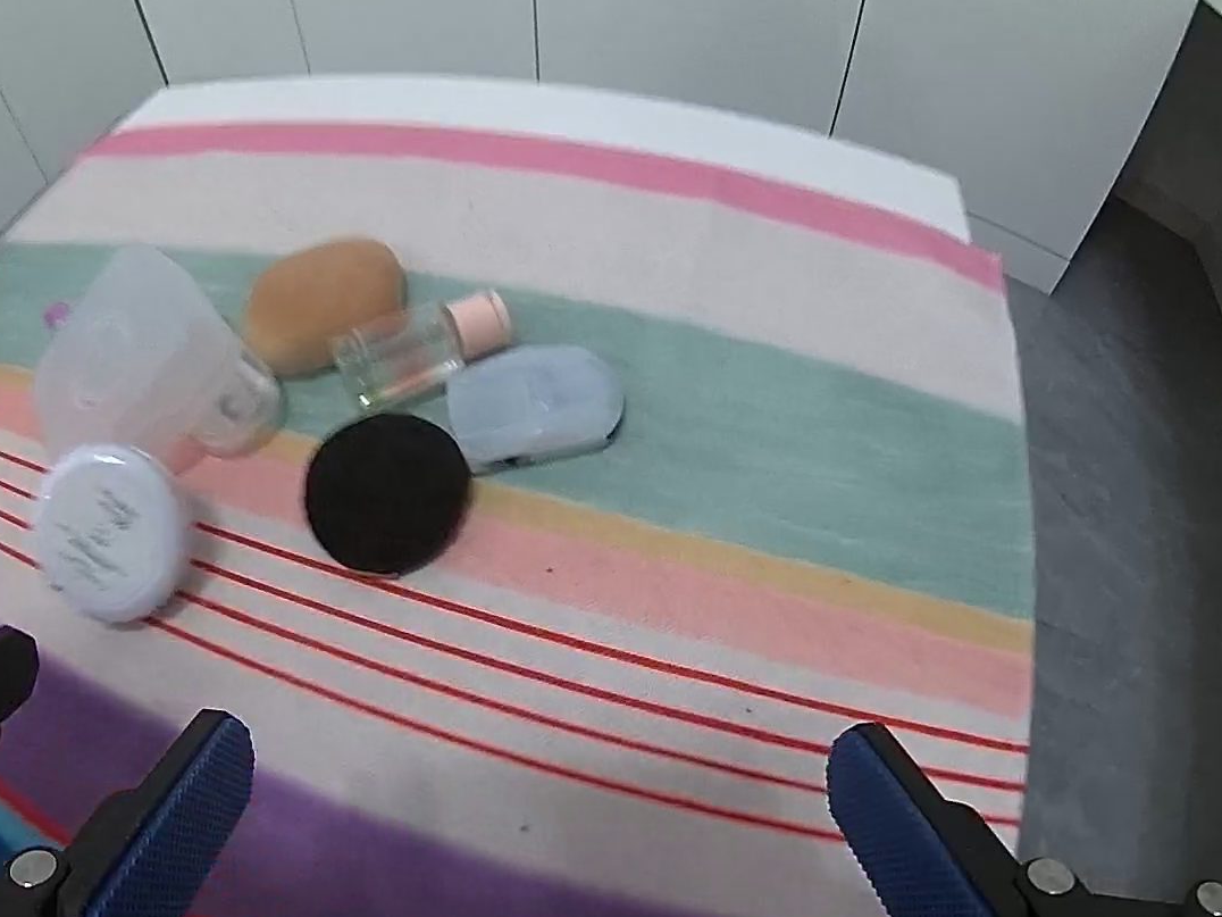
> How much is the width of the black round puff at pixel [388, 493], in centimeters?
5.3 centimeters or so.
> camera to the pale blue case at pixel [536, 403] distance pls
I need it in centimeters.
About 22.2 centimeters from the camera.
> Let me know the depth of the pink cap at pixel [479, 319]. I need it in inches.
It's 9.0 inches away.
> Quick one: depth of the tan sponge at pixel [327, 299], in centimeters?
It's roughly 24.3 centimeters from the lens.
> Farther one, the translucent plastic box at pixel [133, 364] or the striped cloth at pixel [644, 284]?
Looks like the striped cloth.
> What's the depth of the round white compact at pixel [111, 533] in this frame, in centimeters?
I'd say 18.7 centimeters.
